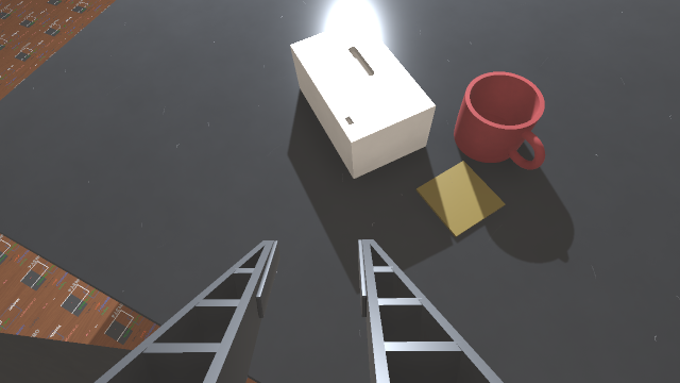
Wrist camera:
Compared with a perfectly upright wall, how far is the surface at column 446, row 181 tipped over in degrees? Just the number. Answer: 90
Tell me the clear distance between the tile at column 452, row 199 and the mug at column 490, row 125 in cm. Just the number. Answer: 1.1
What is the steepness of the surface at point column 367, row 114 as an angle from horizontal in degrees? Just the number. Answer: 0
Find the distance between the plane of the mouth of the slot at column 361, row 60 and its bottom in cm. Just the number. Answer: 0.7
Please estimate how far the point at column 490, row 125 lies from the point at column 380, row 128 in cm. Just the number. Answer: 11.5
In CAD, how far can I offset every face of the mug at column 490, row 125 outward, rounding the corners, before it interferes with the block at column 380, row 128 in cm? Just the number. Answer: 3.6
